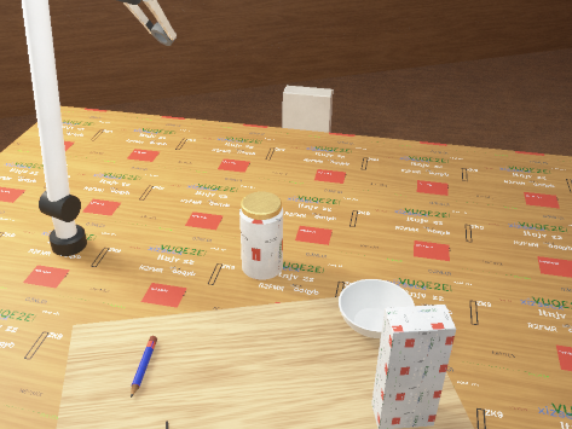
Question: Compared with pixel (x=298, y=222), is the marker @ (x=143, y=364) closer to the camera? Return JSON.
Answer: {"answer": true}

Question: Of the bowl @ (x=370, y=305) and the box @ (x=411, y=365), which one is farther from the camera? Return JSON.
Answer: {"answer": "bowl"}

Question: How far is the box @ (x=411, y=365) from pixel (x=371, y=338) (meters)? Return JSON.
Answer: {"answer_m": 0.217}

